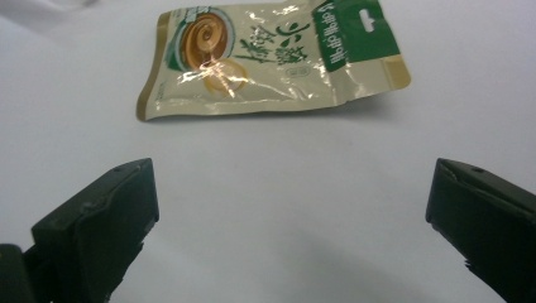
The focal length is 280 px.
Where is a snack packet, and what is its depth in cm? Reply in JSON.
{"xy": [292, 54], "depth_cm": 20.5}
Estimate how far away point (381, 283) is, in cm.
13.6
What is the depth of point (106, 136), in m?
0.18
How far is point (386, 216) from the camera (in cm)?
15.3
